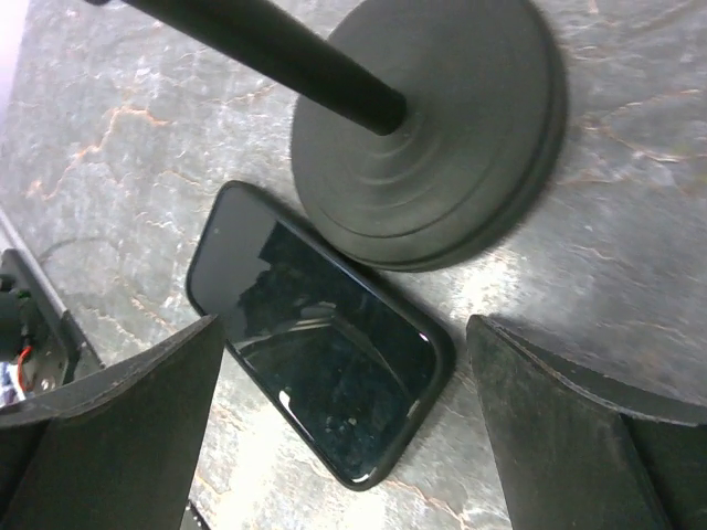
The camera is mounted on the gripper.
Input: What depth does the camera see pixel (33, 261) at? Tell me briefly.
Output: Somewhere near 0.419 m.
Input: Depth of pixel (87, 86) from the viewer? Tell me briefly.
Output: Roughly 0.365 m.
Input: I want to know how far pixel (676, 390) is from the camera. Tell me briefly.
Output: 0.118 m, roughly.
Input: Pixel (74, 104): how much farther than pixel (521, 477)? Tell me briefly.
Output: Approximately 0.276 m.
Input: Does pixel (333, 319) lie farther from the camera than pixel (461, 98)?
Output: yes
